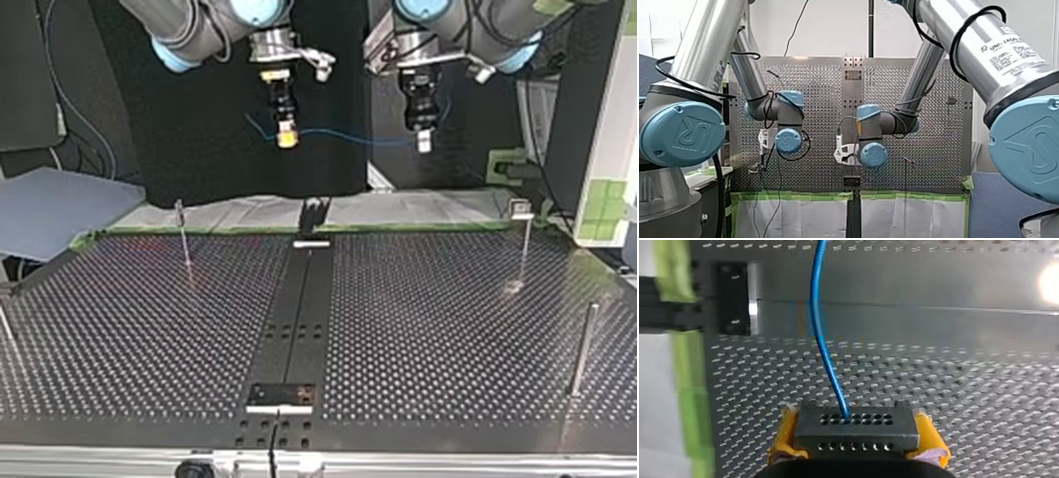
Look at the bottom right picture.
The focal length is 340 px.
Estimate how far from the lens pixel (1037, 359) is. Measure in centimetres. Pixel (1037, 359) sits 43.9 centimetres from the camera.
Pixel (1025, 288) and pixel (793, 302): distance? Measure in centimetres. Straight-line distance, pixel (1025, 288) to pixel (793, 302): 29.3 centimetres.
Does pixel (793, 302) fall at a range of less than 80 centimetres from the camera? yes
